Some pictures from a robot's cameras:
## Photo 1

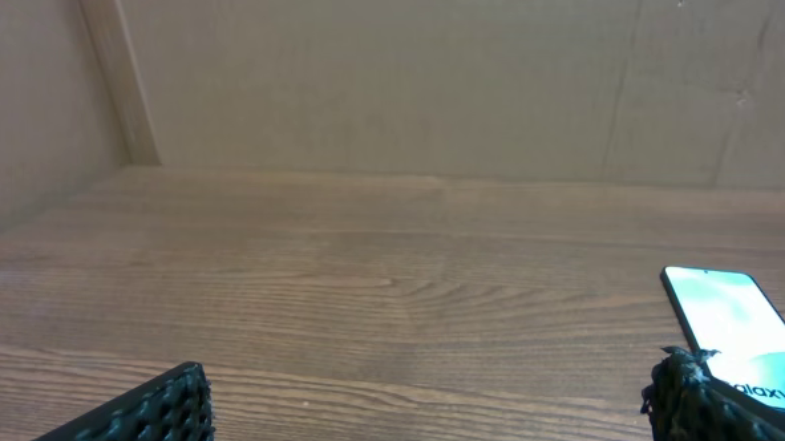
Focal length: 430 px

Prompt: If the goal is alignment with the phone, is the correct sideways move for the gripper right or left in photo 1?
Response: Right.

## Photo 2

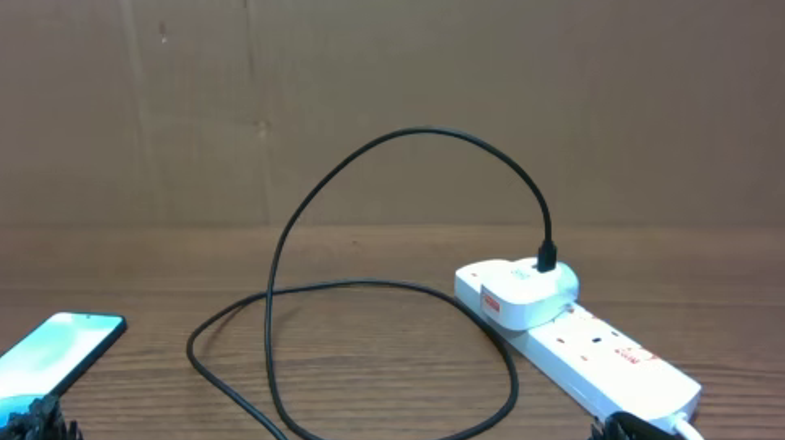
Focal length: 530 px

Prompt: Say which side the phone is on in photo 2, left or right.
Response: Left.

